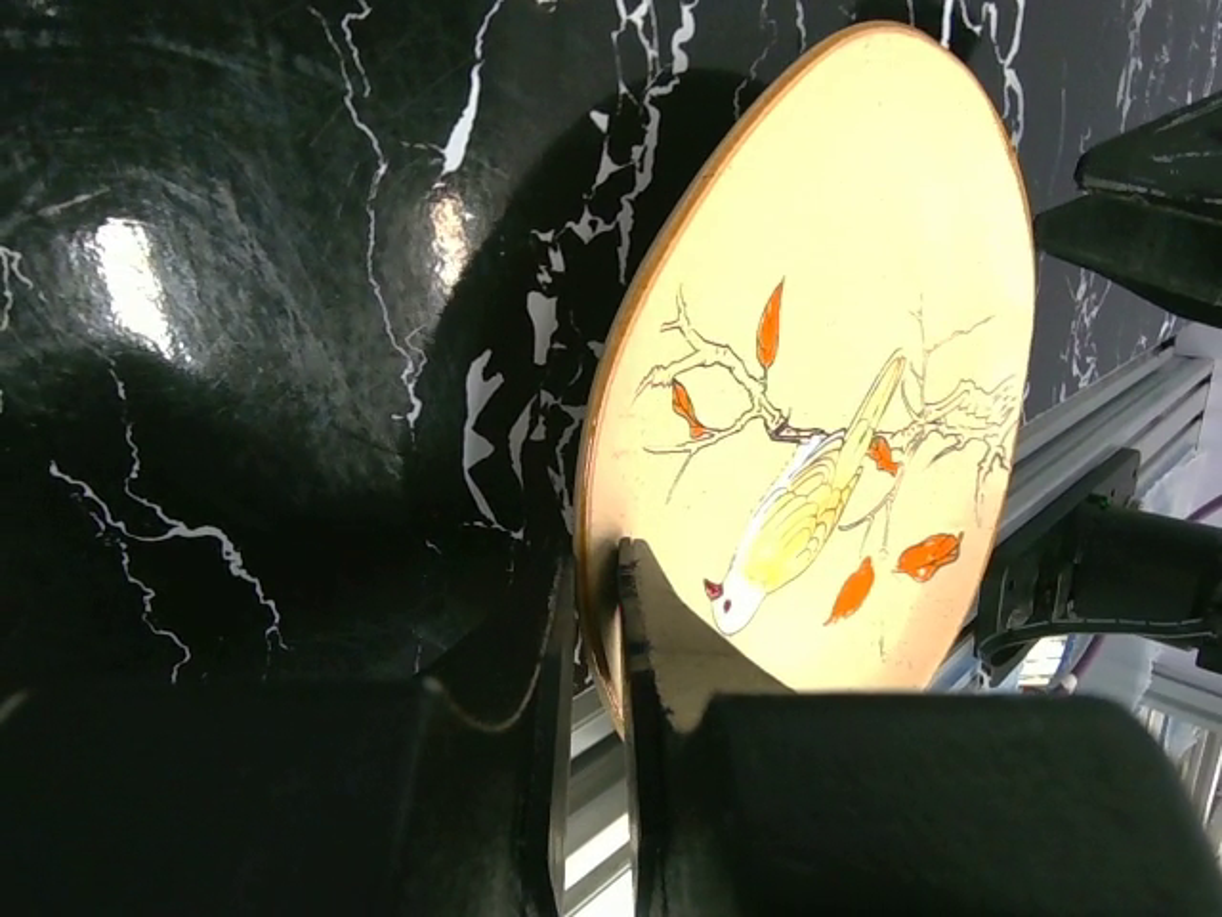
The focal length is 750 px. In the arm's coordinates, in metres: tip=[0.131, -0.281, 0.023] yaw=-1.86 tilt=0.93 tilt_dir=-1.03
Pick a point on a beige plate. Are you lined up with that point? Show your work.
Beige plate: at (808, 402)
Spot straight below the gripper: (550, 539)
Error right in the picture ≈ 0.080 m
Error up in the picture ≈ 0.024 m
Picture right, in the arm's axes = (cos(yaw), sin(yaw)) = (cos(-1.86), sin(-1.86)) = (-0.285, -0.958)
Picture up, in the arm's axes = (-sin(yaw), cos(yaw)) = (0.958, -0.285)
Move = error right · picture right + error up · picture up = 0.080 · (-0.285, -0.958) + 0.024 · (0.958, -0.285) = (0.000, -0.083) m
Target = tip + move = (0.131, -0.281) + (0.000, -0.083) = (0.131, -0.364) m
Length of the move = √(0.000² + (-0.083)²) = 0.083 m
Lined up (within 0.02 m)? 0.083 ≥ 0.02, so no
